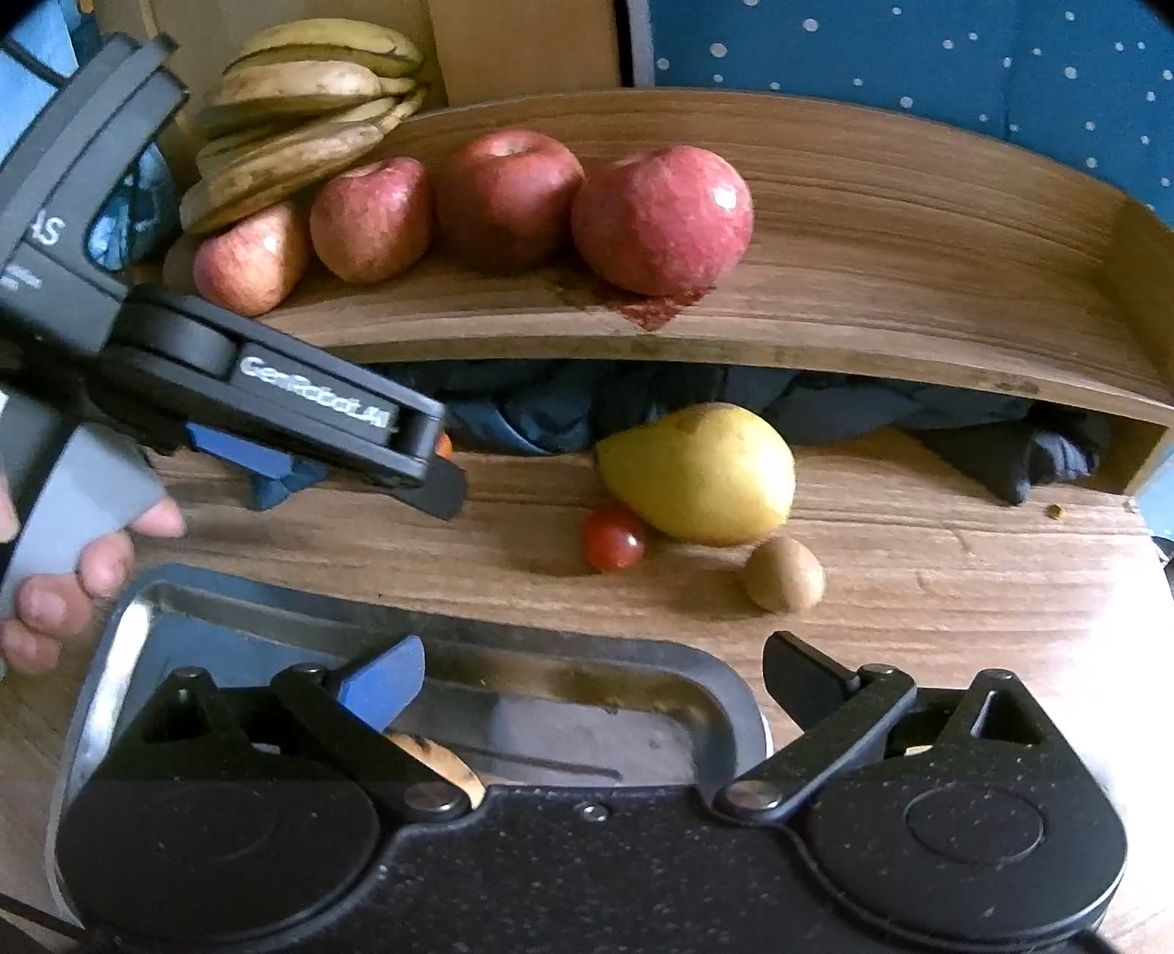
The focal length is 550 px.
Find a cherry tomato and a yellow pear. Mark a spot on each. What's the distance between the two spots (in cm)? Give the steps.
Cherry tomato: pixel (613, 540), depth ≈ 19.9 cm
Yellow pear: pixel (698, 474), depth ≈ 18.2 cm
Gap across the image ≈ 3.6 cm
Depth gap = 19.9 - 18.2 = 1.7 cm
Total distance = √(gap across the image² + depth gap²) = √(3.6² + 1.7²) = 4.0 cm
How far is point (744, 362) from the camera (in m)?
0.195
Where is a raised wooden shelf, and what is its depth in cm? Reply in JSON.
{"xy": [918, 243], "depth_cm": 22.2}
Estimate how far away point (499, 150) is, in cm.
19.6
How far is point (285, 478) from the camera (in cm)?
24.6
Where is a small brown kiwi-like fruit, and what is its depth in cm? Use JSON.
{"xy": [784, 566], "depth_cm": 18.0}
